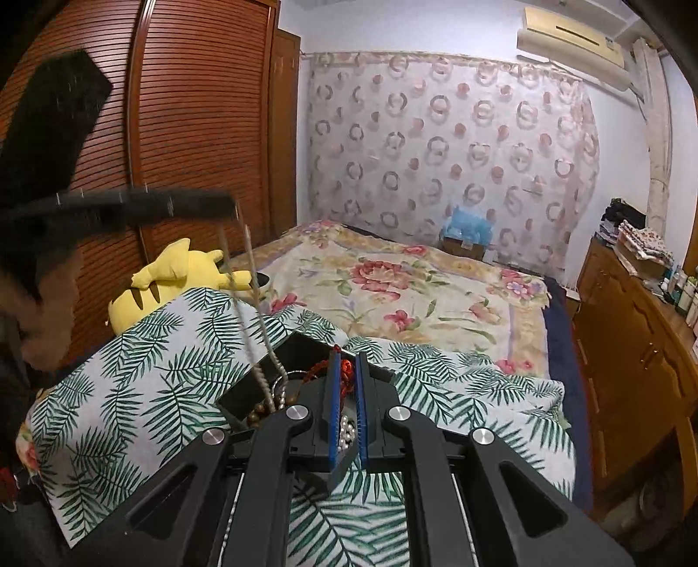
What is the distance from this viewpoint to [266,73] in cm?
94.9

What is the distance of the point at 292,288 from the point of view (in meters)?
1.000

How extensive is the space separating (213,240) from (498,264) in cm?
186.0

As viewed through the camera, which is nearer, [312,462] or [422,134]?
[312,462]

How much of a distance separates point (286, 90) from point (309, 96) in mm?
222

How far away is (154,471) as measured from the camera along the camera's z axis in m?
0.183

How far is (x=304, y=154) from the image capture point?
83.28 inches

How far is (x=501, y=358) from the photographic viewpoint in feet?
2.358

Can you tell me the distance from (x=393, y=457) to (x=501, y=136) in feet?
6.654

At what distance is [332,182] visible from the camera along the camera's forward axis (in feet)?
6.994

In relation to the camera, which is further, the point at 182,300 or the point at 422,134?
the point at 422,134

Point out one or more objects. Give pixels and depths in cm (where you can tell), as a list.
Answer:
- yellow plush toy [175,279]: 65.8 cm
- long bead chain [259,376]
- red cord bracelet [345,369]
- black box [244,397]: 25.0 cm

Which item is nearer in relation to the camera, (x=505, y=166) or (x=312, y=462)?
(x=312, y=462)

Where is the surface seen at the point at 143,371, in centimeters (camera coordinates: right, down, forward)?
(-29.7, 11.2, 29.6)

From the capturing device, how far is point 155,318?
0.393m

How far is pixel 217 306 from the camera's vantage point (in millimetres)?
435

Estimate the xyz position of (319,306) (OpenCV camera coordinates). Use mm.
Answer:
(-94, 43, 914)

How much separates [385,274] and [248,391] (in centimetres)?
95.0
